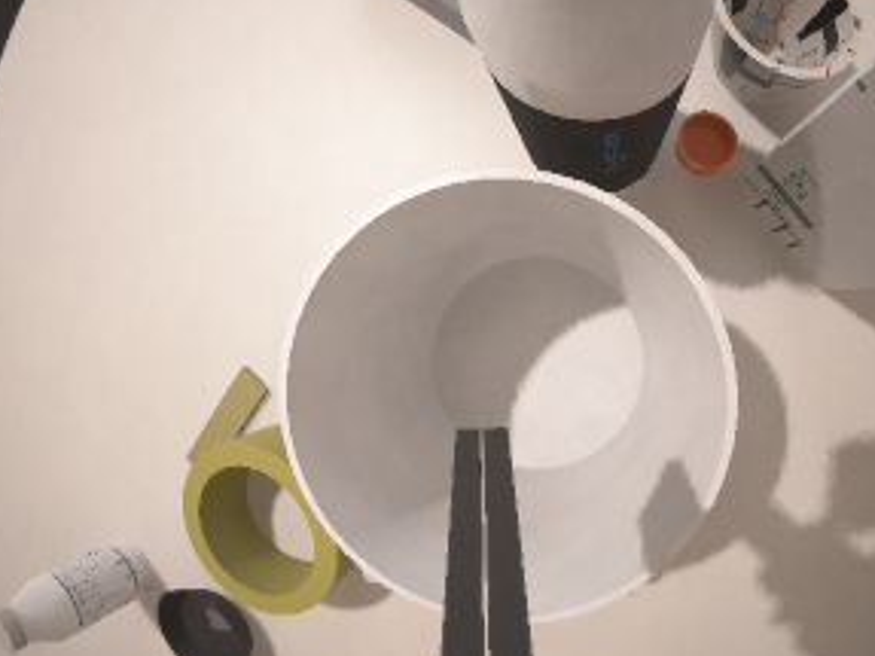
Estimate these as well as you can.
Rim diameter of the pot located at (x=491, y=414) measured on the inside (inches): 5.1in
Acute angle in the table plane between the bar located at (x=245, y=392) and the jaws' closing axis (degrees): 49°
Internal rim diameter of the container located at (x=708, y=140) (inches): 1.1in
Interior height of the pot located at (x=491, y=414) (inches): 4.6in
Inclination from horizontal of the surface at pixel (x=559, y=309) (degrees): 0°
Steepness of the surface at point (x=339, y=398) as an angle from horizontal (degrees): 84°
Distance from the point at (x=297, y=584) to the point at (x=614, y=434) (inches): 7.5in
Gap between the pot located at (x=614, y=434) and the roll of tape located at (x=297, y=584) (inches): 2.2in
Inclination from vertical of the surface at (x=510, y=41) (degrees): 26°
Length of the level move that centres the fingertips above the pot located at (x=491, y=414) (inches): 0.3in
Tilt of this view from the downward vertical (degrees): 16°
